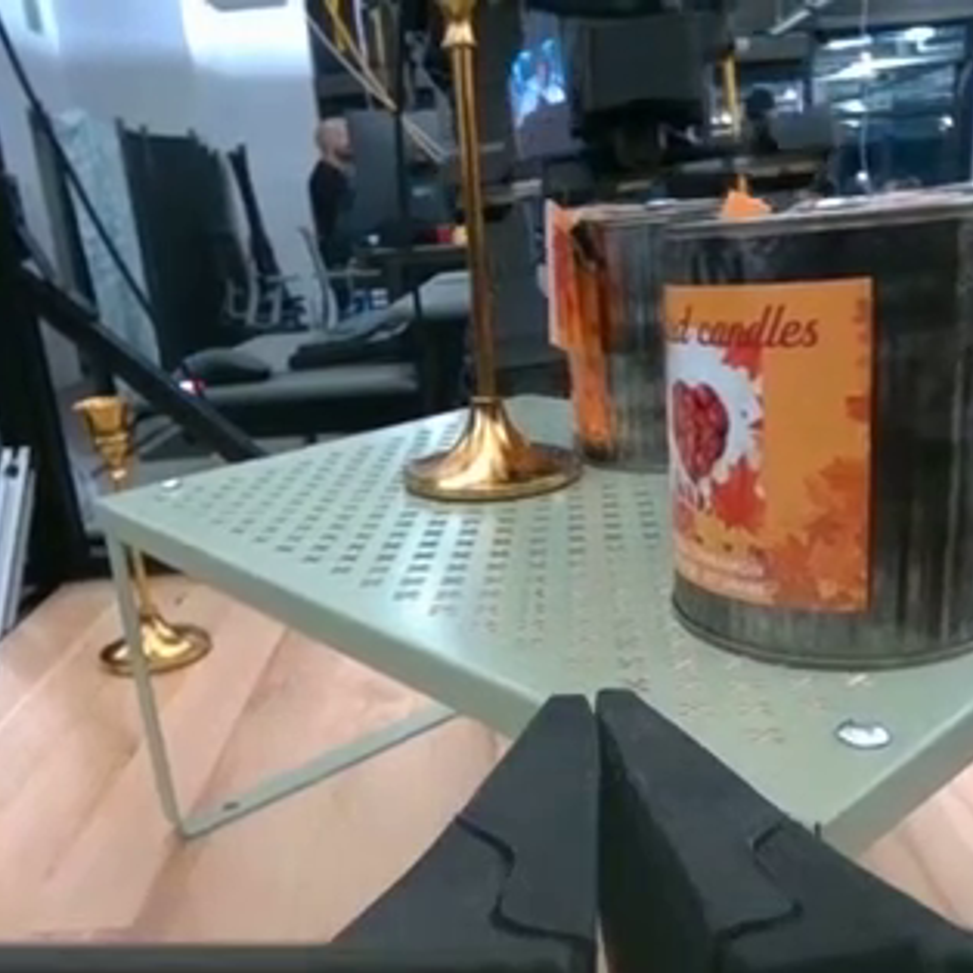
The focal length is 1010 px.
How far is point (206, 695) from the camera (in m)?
0.567
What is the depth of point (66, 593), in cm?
74.5
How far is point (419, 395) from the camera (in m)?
1.110
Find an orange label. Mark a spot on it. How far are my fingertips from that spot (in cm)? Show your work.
Where the fingertips would meet: pixel (602, 739), depth ≈ 10.9 cm
Orange label: pixel (763, 342), depth ≈ 19.2 cm
Ahead = object depth - fingertip depth = 19.2 - 10.9 = 8.3 cm
Right of the fingertips ≈ 3.9 cm
Down from the fingertips ≈ -6.1 cm
Total distance = √(ahead² + right² + down²) = √(8.3² + 3.9² + (-6.1)²) = 11.0 cm
